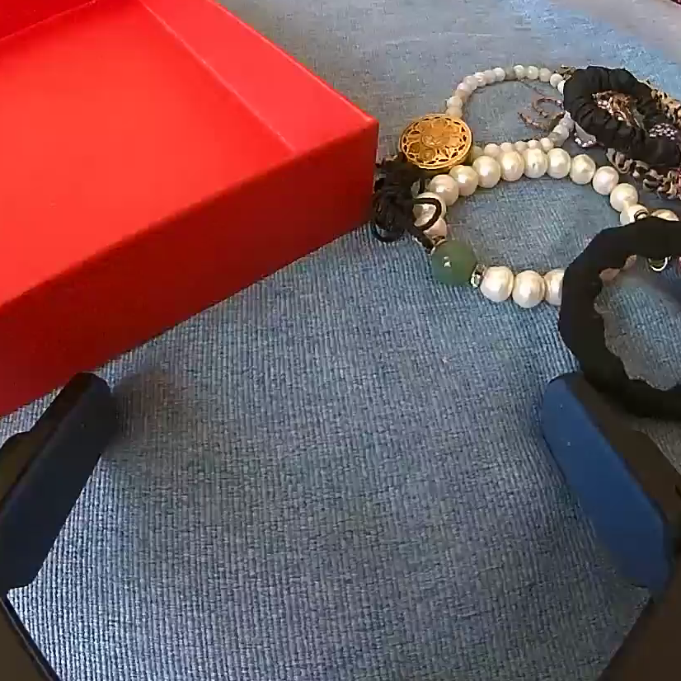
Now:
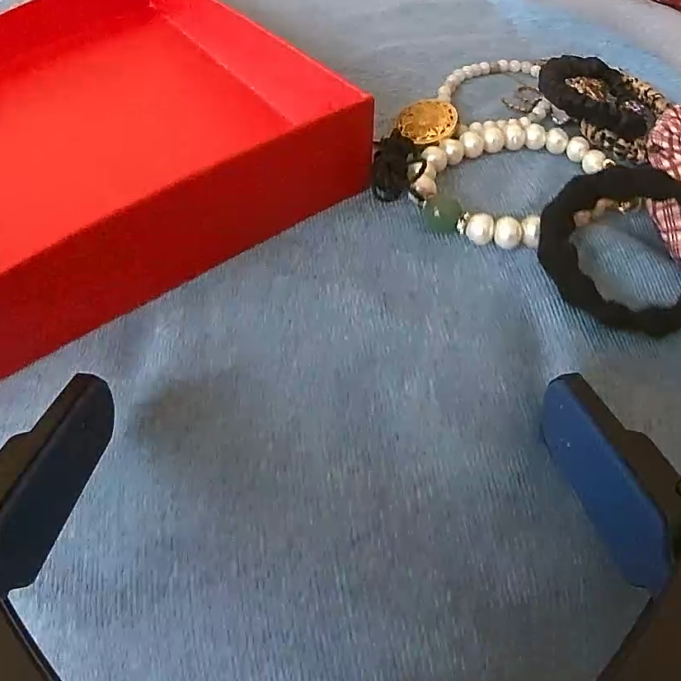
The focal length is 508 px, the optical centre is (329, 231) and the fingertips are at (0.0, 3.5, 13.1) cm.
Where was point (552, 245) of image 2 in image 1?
[576, 310]
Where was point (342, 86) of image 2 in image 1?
[343, 107]
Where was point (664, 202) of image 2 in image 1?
out of view
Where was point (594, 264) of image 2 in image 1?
[620, 329]
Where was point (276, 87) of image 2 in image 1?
[269, 102]
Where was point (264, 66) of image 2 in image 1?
[255, 74]
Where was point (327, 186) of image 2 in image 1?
[325, 220]
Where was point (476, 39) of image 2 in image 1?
[486, 37]
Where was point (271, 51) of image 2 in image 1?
[263, 58]
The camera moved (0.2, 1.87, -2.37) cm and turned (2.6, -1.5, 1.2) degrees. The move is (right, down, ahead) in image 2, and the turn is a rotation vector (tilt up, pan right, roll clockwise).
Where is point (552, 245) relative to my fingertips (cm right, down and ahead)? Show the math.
In image 1: (576, 310)
Lens distortion: large, but it mostly cancels out here
Corrected for the turn = (576, 310) rotated by (-2.6, 1.5, -1.2) degrees = (597, 330)
Parallax in y = 330 - 245 = 85 px
Pixels from centre = 330 - 231 = 99 px
Depth = (focal length * move down - pixels from centre * move ahead) / parallax = (508 * 1.87 - 99 * (-2.37)) / 85 = (949.96 - (-234.63)) / 85 = 1184.59 / 85 = 13.9 cm
Right of the camera ≈ 6.6 cm
Down from the camera ≈ 0.4 cm
Offset = (right, down, depth) - fingertips = (6.6, 0.4, 13.9) - (0.0, 3.5, 13.1) = (6.6, -3.1, 0.8) cm
Between the fingers? no
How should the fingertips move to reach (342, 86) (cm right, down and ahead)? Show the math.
In image 1: (343, 107)
Lens distortion: small
Corrected for the turn = (343, 107) rotated by (-2.6, 1.5, -1.2) degrees = (354, 131)
Parallax in y = 131 - 86 = 45 px
Pixels from centre = 131 - 231 = -100 px
Depth = (focal length * move down - pixels from centre * move ahead) / parallax = (508 * 1.87 - (-100) * (-2.37)) / 45 = (949.96 - 237) / 45 = 712.96 / 45 = 15.8 cm
Right of the camera = (x - centre x) * depth / focal length = (342 - 329) * 15.8 / 508 = 0.4 cm
Down from the camera = (y - centre y) * depth / focal length = (86 - 231) * 15.8 / 508 = -4.5 cm
Offset = (right, down, depth) - fingertips = (0.4, -4.5, 15.8) - (0.0, 3.5, 13.1) = (0.4, -8.0, 2.7) cm
Between the fingers? no
